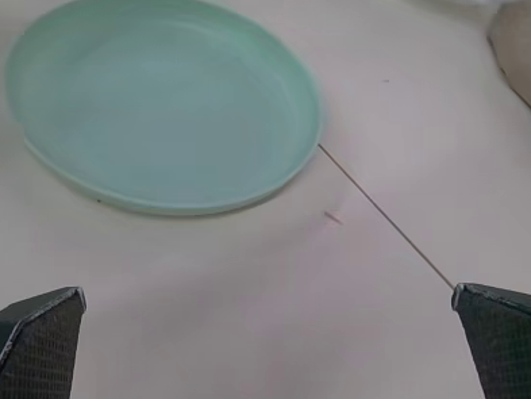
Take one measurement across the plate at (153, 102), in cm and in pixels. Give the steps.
True size ≈ 19.8 cm
Endpoints: (5, 65), (317, 143)
Size in the image = √((317 − 5)² + (143 − 65)²) = 322 px
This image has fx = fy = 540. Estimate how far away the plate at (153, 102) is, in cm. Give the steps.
Distance from the camera = focal length × true size / size in the image = 540 × 19.8 / 322 = 33.2 cm
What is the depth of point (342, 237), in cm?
32.3
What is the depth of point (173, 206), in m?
0.293
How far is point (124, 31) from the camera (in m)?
0.376
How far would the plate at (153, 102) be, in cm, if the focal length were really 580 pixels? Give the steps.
Distance from the camera = focal length × true size / size in the image = 580 × 19.8 / 322 = 35.7 cm
